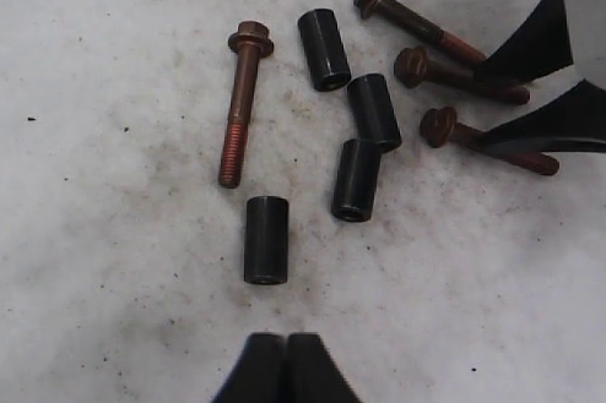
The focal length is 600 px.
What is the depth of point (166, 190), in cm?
24.7
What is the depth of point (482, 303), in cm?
27.5
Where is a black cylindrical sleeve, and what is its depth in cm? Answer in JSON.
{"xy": [271, 239], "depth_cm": 23.8}
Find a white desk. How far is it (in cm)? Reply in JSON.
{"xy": [26, 308], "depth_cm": 21.9}
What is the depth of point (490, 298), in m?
0.277
